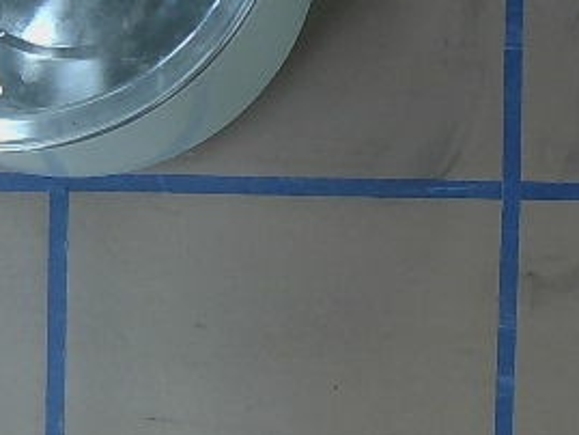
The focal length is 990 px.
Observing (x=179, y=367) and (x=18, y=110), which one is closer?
(x=18, y=110)

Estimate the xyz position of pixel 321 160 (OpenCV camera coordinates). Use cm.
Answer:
(1.8, -3.1, 53.8)

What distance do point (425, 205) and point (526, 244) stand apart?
59 millimetres

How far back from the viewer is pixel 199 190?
1.788 feet

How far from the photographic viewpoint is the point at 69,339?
553mm

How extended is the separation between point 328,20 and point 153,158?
0.408ft

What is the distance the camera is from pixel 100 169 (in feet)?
1.606

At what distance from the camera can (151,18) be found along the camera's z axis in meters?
0.486

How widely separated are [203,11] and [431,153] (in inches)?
5.69

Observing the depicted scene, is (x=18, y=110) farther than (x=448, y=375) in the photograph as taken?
No

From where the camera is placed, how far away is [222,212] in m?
0.544

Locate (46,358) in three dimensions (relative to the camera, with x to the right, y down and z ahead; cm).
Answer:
(-13.0, 7.7, 55.4)

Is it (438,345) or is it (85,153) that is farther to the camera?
(438,345)

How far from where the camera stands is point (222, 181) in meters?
0.544

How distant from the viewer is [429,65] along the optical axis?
53.1 centimetres

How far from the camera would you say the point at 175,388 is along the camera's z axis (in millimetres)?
547

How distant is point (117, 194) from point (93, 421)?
123 millimetres

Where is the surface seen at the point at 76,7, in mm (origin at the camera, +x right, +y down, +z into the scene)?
(-101, -101, 497)

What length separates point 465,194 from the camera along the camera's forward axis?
53.0 cm

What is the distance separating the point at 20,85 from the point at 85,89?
0.104 feet

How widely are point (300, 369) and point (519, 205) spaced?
0.486ft
